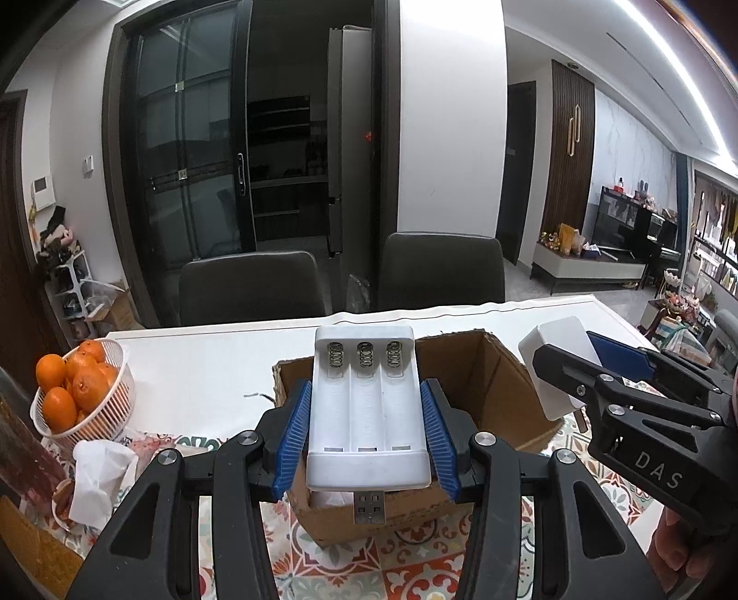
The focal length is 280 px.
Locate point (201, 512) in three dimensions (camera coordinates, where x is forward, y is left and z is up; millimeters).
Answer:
(234, 196, -237)

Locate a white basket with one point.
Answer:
(109, 416)

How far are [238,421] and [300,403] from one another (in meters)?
0.330

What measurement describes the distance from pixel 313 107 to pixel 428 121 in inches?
84.63

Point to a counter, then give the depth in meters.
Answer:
(194, 374), 0.437 meters

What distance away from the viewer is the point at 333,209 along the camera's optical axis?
4.929 ft

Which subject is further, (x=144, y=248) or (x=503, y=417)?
(x=144, y=248)

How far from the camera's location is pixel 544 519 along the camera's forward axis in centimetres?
5.2

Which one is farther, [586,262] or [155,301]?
[586,262]

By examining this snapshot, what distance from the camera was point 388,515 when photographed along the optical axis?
17.8 centimetres

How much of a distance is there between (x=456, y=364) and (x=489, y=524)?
0.932 feet

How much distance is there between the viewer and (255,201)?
9.386 ft

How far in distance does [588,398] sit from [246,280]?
653 millimetres

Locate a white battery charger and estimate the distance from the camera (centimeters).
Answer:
[367,416], 11.1 centimeters

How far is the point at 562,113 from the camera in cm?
163.0

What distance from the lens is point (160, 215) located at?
1185 mm

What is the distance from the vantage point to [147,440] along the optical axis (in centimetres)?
26.6

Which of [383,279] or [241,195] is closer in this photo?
[383,279]

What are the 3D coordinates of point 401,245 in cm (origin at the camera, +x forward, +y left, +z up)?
(75.7, -9.9, 18.6)

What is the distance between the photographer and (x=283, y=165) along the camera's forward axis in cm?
282.2
